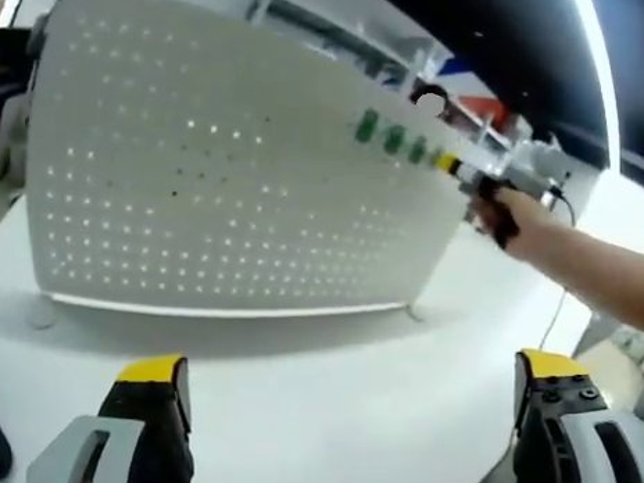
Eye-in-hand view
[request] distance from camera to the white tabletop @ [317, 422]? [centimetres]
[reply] It's 31.2 cm away.
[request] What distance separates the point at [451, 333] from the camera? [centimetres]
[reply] Around 59.3 cm.
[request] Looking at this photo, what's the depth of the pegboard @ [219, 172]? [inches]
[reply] Its depth is about 11.9 in.
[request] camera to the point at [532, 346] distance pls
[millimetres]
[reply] Depth: 635 mm.
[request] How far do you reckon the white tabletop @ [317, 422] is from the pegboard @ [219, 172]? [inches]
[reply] They're about 12.2 in apart.
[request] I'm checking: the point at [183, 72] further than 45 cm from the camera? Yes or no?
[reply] No
